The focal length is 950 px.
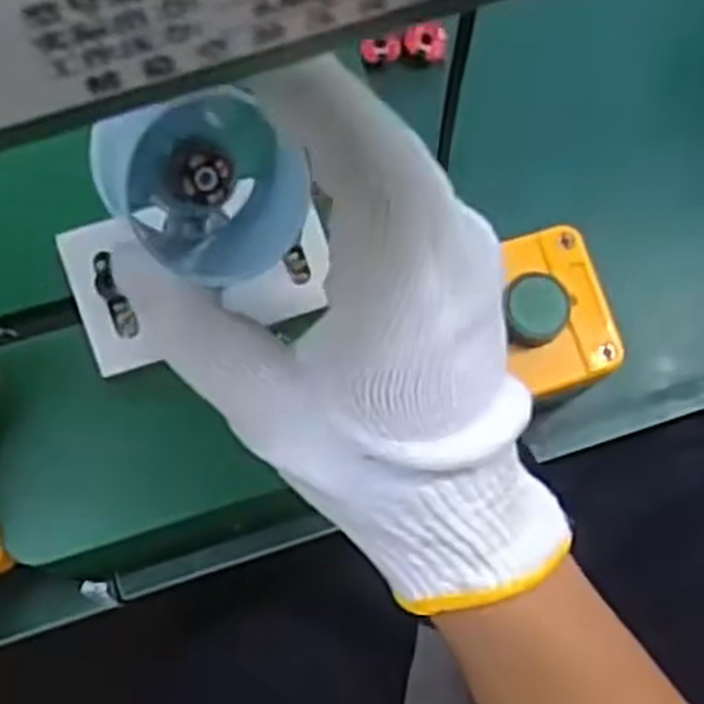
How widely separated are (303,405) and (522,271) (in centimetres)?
16.2

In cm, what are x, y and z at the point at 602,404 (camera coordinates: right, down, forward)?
(12.1, 2.6, 45.5)

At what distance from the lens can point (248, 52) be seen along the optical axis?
134 mm

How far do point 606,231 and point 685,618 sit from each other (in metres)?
0.19

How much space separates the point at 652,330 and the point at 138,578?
27.4 centimetres

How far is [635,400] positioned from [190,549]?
0.730 feet

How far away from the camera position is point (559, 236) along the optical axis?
16.19 inches

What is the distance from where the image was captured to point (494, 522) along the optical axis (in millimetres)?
292

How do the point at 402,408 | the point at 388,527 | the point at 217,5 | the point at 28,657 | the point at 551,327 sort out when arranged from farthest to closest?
the point at 28,657, the point at 551,327, the point at 388,527, the point at 402,408, the point at 217,5

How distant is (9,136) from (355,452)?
15.5 cm

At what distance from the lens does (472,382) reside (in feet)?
0.88

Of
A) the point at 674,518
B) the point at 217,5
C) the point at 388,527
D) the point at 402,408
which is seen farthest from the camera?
the point at 674,518

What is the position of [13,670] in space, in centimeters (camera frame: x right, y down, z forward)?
(-41.2, 38.7, 112.3)

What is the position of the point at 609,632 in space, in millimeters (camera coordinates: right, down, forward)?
(91, 98, 323)

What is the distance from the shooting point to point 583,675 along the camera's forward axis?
303mm

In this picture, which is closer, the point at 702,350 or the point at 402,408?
the point at 402,408

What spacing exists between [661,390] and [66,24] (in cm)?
39.3

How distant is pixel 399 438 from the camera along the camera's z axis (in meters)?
0.26

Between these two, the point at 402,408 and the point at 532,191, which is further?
the point at 532,191

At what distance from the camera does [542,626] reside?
0.31 m

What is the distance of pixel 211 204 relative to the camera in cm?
28.1

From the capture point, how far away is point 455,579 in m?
0.29
